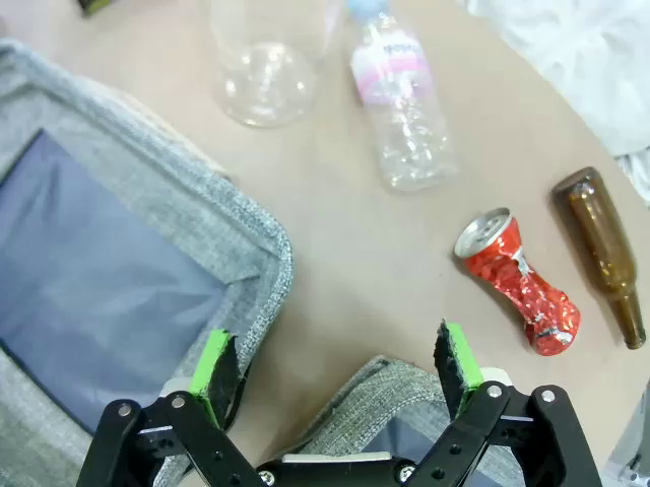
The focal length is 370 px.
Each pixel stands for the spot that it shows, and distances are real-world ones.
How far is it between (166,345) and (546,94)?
0.42 metres

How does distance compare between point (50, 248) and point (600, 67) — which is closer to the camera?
point (50, 248)

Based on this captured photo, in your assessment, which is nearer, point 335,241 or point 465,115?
point 335,241

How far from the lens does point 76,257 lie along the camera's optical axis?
0.23 meters

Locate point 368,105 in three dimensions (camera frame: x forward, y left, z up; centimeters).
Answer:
(26.7, -3.2, 11.1)

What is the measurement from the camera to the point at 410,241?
0.28 m

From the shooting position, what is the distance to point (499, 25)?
0.39 metres

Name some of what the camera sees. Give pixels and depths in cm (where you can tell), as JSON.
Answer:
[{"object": "brown bottle", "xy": [599, 255], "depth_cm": 27.2}, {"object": "clear cup", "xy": [266, 71]}, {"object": "red can", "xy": [518, 281], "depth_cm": 24.0}, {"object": "plastic bottle", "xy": [401, 113], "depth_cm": 25.6}]

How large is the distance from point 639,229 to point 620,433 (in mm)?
244

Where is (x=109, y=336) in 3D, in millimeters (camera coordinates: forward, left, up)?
(232, 157, -62)

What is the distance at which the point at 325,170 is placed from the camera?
0.27 m

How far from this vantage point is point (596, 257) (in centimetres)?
27.5

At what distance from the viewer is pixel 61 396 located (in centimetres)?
21.8

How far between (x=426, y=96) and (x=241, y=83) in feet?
0.47

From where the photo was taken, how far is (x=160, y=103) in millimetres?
256

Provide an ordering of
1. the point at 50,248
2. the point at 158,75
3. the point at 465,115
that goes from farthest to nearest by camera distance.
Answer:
the point at 465,115 → the point at 158,75 → the point at 50,248

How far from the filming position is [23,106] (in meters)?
0.21

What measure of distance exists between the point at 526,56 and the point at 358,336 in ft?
1.28
